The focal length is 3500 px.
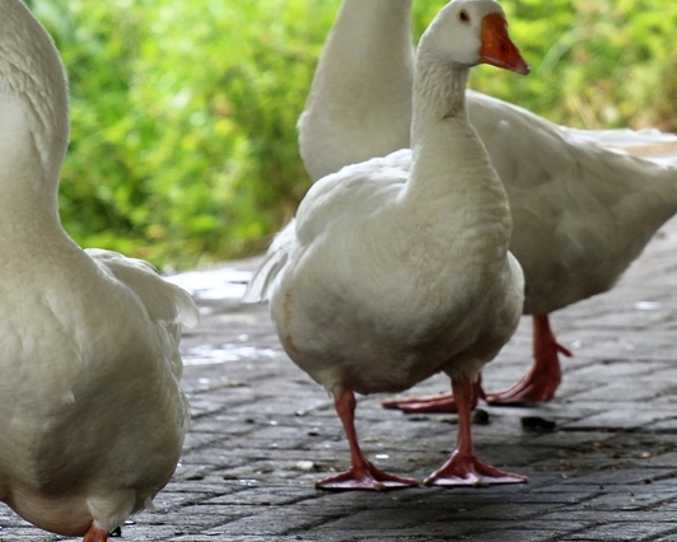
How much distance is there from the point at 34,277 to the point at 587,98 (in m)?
14.2

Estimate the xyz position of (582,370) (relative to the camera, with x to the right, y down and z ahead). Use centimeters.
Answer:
(85, 35, 1222)

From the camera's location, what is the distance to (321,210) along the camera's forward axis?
32.2ft

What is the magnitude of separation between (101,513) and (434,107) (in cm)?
222

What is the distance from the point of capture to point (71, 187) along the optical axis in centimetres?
1831

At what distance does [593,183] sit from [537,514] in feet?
7.87

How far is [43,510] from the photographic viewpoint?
7589mm

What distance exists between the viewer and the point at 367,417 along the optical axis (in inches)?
454

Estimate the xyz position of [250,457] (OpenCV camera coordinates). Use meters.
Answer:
(-0.26, 0.55, 10.32)

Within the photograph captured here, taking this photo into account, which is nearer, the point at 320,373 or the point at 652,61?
the point at 320,373

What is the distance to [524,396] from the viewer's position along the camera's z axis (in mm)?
11502

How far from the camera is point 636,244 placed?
11506 millimetres

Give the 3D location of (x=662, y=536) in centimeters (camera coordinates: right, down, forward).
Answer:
(79, 65, 855)

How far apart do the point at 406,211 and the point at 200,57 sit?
384 inches

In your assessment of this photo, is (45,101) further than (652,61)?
No

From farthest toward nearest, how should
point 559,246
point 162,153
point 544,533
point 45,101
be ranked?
point 162,153
point 559,246
point 544,533
point 45,101

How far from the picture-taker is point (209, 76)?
1876 centimetres

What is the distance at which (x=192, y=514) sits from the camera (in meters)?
9.20

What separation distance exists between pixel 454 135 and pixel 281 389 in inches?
110

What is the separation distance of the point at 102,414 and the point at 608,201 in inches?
172

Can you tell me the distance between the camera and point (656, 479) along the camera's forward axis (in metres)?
9.55

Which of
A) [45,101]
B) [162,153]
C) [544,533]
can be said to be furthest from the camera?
[162,153]

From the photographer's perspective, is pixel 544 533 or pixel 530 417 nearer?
pixel 544 533
